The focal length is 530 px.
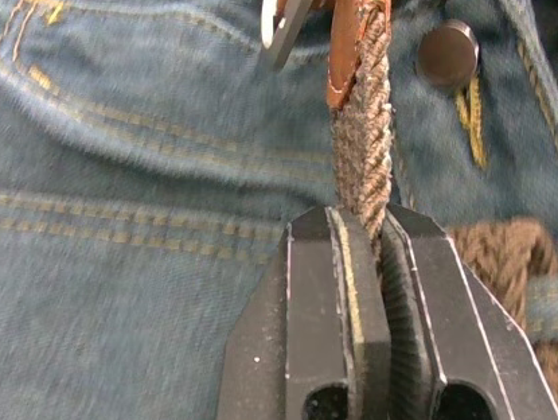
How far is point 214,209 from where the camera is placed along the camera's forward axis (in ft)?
0.438

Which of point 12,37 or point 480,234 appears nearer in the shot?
point 480,234

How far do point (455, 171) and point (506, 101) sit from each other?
1.9 centimetres

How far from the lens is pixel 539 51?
0.111m

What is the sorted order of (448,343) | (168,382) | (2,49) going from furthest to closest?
(2,49)
(168,382)
(448,343)

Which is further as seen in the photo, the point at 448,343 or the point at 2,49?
the point at 2,49

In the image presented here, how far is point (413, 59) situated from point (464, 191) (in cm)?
3.5

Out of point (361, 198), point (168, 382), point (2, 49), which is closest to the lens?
point (361, 198)

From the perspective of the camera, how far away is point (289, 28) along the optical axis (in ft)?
0.379

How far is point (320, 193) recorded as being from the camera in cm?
12.8

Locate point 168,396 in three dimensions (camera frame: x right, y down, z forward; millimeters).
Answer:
(-24, 40, 116)

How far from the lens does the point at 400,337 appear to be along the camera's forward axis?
0.213 ft

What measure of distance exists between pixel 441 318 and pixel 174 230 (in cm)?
8.5

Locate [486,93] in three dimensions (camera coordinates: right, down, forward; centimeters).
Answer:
(4.7, -2.7, 11.8)

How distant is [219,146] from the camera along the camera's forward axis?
140 millimetres

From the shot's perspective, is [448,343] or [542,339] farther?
[542,339]

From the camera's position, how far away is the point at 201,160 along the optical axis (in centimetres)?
13.9

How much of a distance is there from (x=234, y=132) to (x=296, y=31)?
35 millimetres

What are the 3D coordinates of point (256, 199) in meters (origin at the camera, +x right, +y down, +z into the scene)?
(-0.005, -0.003, 0.132)

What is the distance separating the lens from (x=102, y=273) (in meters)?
0.132

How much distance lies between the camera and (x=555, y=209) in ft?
0.356

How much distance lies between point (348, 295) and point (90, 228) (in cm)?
9.2
